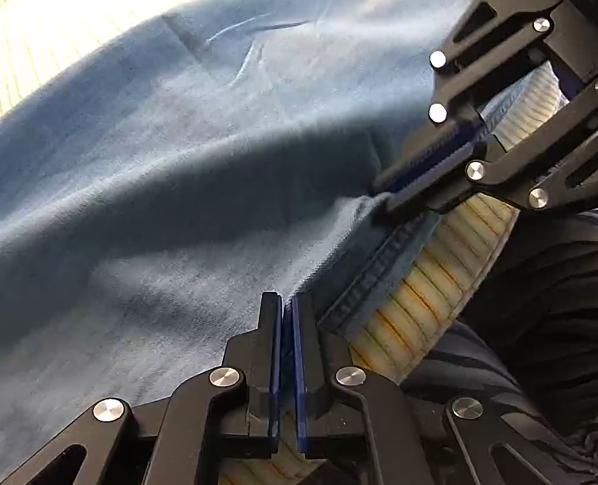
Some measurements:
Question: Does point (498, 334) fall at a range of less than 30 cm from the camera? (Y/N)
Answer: Y.

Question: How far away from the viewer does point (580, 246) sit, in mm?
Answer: 193 mm.

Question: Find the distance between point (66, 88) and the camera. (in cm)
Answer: 16.6 cm.

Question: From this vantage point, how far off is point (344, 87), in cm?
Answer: 18.5 cm.

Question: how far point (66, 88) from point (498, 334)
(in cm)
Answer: 30.1 cm.

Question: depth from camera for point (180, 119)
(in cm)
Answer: 17.7 cm.

